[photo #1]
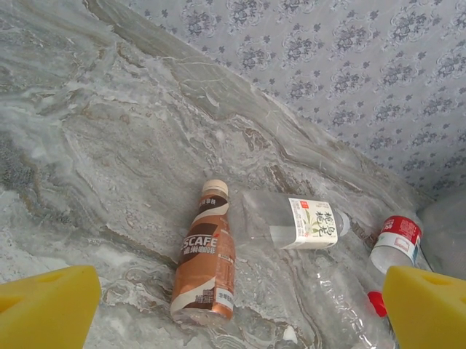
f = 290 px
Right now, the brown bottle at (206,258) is 19.1 cm from the gripper tips.
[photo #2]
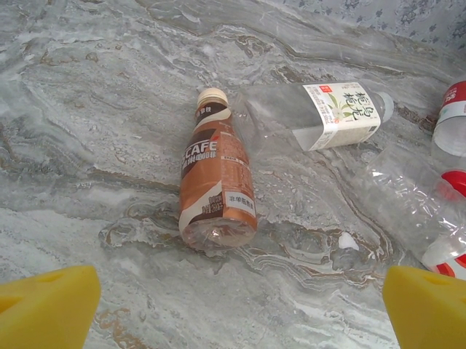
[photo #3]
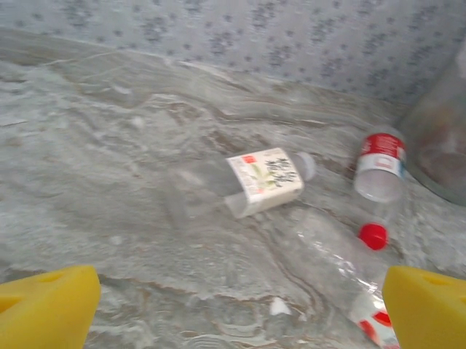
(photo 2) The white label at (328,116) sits 23.6 cm from the gripper's fingertips.
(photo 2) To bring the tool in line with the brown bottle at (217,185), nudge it left.
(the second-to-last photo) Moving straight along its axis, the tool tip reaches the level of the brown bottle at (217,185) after 11.5 cm.
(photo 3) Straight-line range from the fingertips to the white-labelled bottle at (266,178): 23.6 cm.
